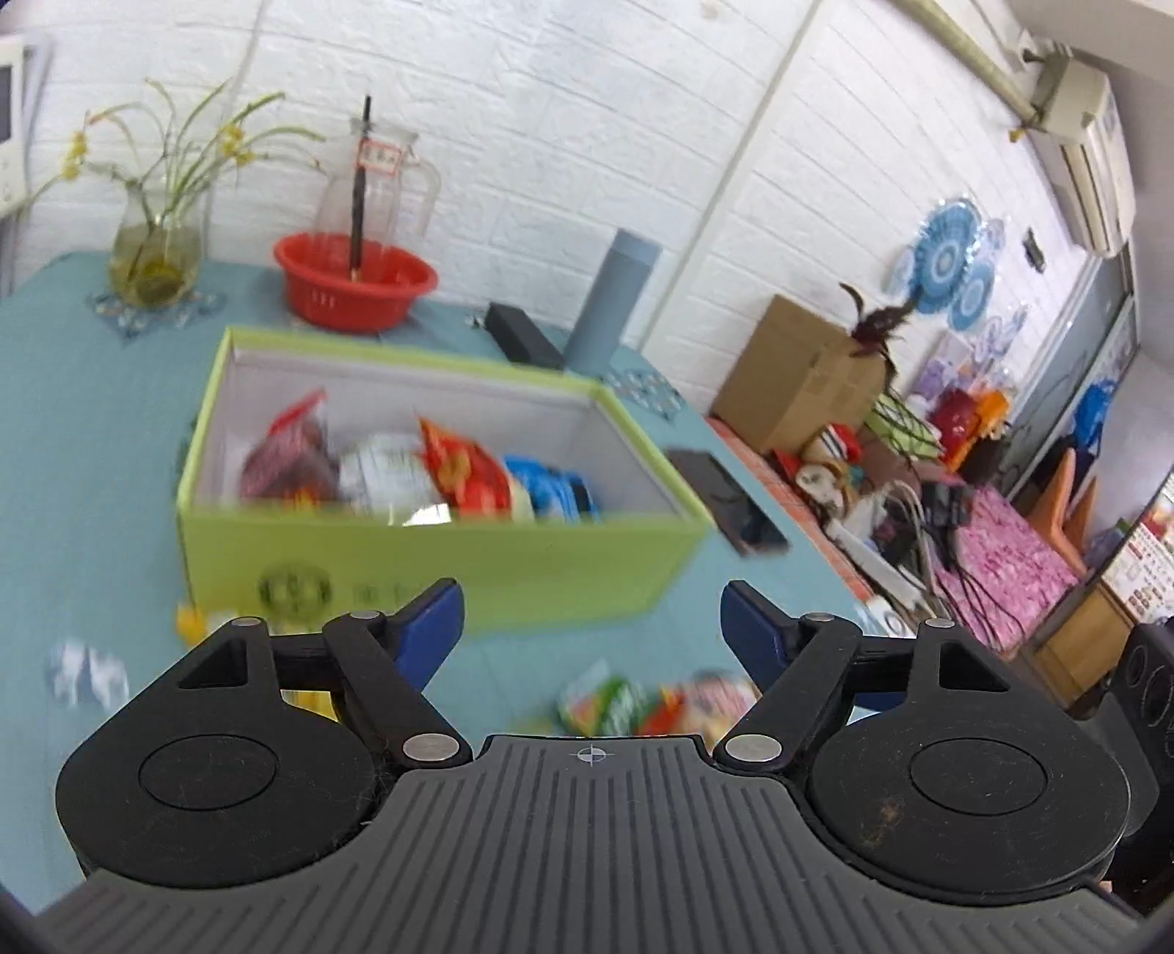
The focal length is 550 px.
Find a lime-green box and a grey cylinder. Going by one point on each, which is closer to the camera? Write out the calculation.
Lime-green box: at (287, 564), depth ≈ 20.3 cm
Grey cylinder: at (625, 269), depth ≈ 61.8 cm
Depths: 20.3 < 61.8
Answer: lime-green box
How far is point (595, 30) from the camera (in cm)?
52.6
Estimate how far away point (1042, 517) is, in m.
2.072
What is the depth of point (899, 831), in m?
0.042
